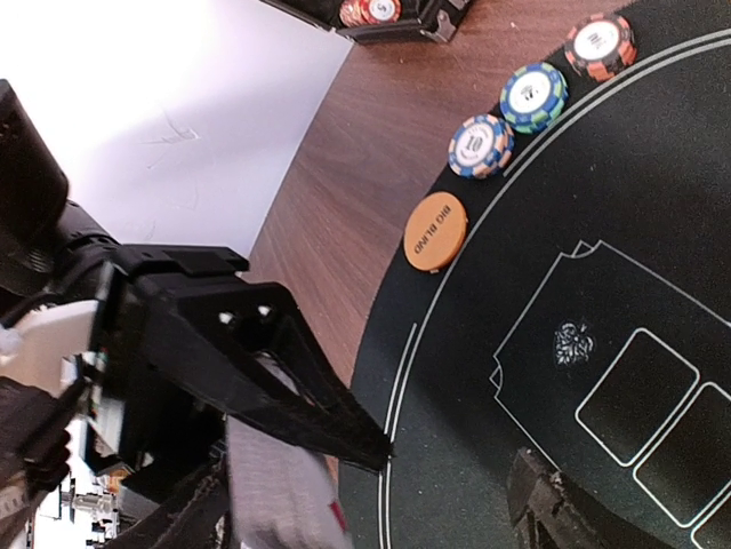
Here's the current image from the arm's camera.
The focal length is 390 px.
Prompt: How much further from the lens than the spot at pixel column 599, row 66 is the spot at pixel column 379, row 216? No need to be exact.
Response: The range offset of the spot at pixel column 379, row 216 beyond the spot at pixel column 599, row 66 is 5 inches.

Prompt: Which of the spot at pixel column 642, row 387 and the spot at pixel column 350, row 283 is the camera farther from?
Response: Measured from the camera, the farther of the spot at pixel column 642, row 387 and the spot at pixel column 350, row 283 is the spot at pixel column 350, row 283.

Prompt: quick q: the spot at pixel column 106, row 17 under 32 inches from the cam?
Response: Yes

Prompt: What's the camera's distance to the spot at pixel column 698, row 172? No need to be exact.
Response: Measured from the camera, the spot at pixel column 698, row 172 is 4 inches away.

